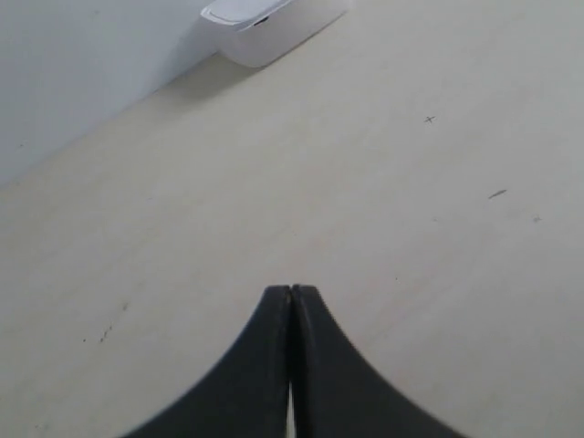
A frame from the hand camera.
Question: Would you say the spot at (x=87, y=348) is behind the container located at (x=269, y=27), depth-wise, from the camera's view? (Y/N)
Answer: N.

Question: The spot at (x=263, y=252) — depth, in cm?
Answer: 34.8 cm.

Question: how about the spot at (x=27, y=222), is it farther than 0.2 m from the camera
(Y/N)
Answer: Y.

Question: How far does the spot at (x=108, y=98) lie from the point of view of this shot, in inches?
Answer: 23.9 in.

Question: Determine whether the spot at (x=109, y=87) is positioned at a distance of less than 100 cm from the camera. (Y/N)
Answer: Y.

